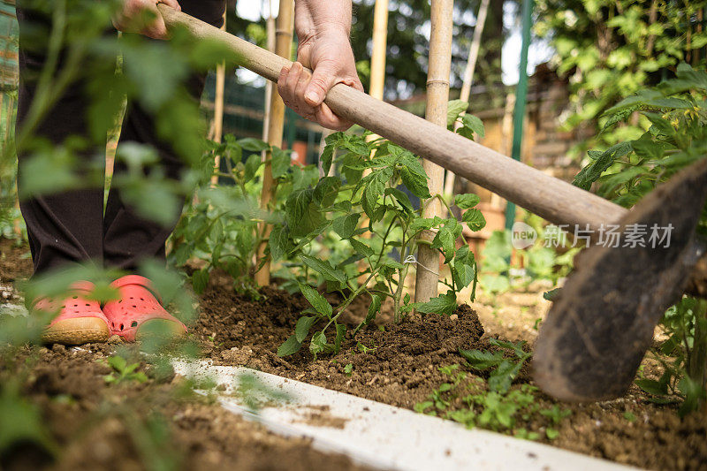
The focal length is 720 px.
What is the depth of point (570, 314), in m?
0.906
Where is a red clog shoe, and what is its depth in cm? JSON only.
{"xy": [140, 311], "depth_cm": 131.1}
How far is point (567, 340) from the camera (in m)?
0.912
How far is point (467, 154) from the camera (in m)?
1.038
